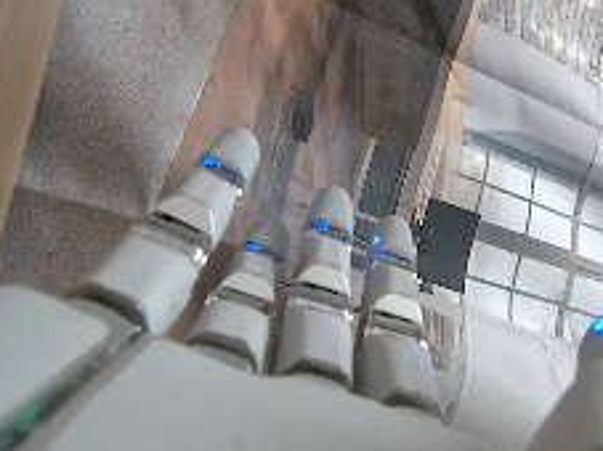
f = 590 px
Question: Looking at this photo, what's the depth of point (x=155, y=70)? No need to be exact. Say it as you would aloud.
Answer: four hundred ninety-eight millimetres

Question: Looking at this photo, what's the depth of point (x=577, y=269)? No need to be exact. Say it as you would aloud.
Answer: five hundred seventy-six millimetres

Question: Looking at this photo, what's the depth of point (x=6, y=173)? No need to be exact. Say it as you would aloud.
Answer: four hundred fifty millimetres

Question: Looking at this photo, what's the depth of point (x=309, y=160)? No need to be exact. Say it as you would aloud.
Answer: five hundred twenty-seven millimetres

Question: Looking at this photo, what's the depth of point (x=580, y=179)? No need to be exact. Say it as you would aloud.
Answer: five hundred seventy millimetres

